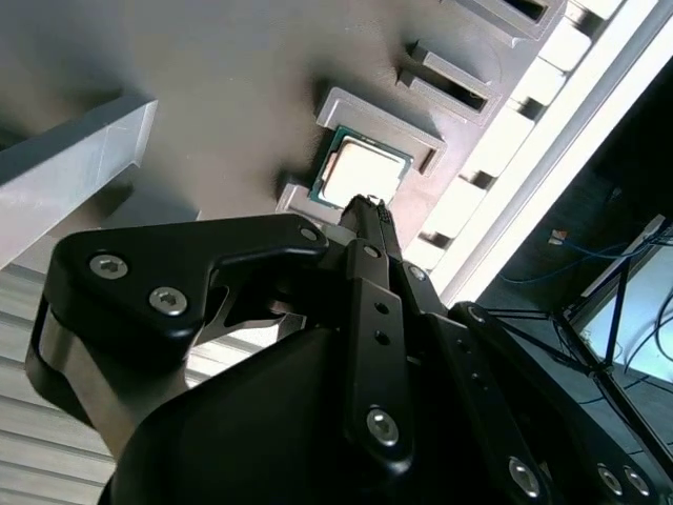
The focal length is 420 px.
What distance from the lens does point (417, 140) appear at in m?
0.18

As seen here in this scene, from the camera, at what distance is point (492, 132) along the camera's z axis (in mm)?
202

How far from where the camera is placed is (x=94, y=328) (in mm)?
71

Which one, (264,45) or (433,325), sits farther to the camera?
(264,45)

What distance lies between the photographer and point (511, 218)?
0.23 metres

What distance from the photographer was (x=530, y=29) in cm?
15.2

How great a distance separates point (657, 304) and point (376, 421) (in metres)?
1.45

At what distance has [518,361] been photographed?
10.4 centimetres

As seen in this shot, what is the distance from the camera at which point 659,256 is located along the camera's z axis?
1.09 meters

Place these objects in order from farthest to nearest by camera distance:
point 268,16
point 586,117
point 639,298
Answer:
point 639,298 → point 586,117 → point 268,16

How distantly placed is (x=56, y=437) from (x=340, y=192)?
0.982ft

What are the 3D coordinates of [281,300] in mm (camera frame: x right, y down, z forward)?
(-14, 13, 109)

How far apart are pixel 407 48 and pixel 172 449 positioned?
173 millimetres

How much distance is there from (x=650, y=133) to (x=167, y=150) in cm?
126.7

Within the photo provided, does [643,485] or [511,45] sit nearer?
[643,485]

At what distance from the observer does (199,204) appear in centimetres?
21.0

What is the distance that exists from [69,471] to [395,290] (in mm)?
361

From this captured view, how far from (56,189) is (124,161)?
0.186ft

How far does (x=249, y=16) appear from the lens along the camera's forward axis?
6.64 inches

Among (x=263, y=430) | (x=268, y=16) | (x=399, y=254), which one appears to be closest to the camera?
(x=263, y=430)

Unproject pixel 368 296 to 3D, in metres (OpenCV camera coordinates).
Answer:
(0.008, 0.011, 0.096)

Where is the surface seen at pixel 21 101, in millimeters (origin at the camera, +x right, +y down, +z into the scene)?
(-140, -66, 184)

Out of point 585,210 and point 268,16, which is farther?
point 585,210
